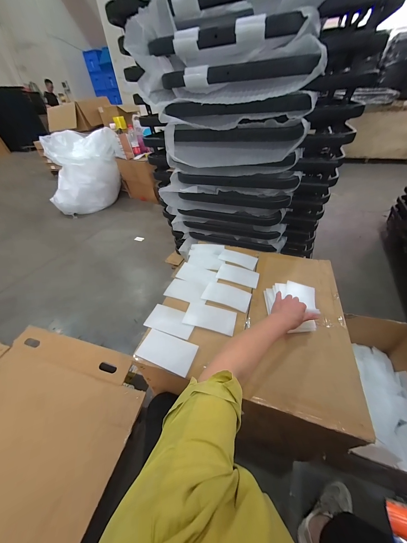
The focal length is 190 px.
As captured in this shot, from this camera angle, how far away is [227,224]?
40.84 inches

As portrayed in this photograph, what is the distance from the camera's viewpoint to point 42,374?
37.60 inches

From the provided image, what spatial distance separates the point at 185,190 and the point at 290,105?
48.1 cm

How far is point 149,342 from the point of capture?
0.508 meters

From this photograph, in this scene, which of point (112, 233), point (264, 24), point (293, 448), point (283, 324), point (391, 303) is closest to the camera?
point (283, 324)

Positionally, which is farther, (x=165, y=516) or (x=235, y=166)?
(x=235, y=166)

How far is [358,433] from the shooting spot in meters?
0.362

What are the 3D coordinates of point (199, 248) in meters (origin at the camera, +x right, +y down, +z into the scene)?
(-0.017, -0.096, 0.819)

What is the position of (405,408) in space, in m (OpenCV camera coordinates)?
(0.784, 0.532, 0.751)

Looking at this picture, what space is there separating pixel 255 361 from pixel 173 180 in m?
0.872

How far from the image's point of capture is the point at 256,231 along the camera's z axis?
3.267 ft

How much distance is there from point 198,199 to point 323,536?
122.8 cm

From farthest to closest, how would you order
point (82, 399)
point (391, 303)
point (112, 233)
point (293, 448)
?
point (112, 233)
point (391, 303)
point (82, 399)
point (293, 448)

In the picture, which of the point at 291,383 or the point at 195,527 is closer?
the point at 195,527

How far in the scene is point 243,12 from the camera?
1.893ft

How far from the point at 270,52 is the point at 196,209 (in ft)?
1.924

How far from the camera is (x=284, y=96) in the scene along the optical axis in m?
0.579

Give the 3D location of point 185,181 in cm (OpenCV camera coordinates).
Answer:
(-8.7, -43.2, 93.3)

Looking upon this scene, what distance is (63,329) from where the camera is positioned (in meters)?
1.304

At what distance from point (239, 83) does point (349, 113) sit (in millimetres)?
415

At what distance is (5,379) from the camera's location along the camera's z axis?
0.954m

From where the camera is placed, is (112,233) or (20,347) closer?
(20,347)

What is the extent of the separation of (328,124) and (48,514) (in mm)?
1710
